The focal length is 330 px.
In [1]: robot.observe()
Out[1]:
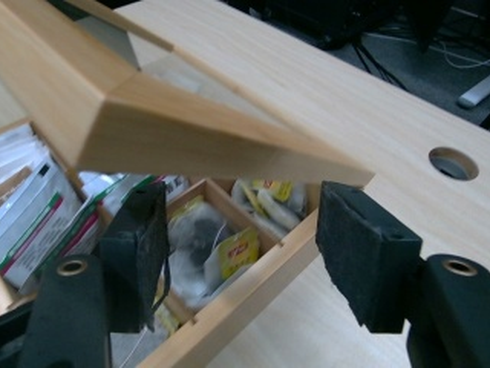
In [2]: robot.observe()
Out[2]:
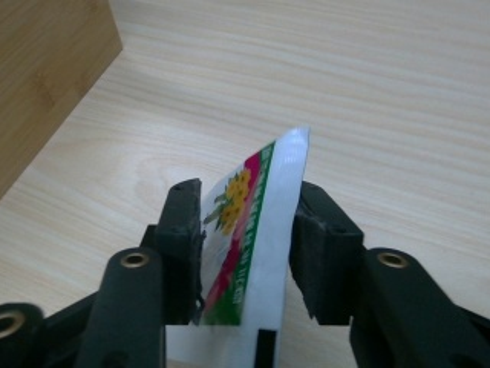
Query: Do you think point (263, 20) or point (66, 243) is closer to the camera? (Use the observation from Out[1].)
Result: Point (66, 243)
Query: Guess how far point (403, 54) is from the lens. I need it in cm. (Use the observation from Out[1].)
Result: Approx. 178.5 centimeters
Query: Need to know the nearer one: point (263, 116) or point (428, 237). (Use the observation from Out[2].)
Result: Point (428, 237)
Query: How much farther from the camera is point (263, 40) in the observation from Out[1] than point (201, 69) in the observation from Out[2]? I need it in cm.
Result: 30.7 centimeters
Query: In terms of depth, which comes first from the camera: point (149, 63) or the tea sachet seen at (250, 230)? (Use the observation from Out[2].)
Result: The tea sachet seen at (250, 230)
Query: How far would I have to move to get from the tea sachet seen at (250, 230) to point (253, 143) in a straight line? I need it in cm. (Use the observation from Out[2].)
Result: Approx. 10.9 centimeters
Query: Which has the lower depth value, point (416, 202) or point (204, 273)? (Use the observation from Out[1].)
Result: Point (204, 273)
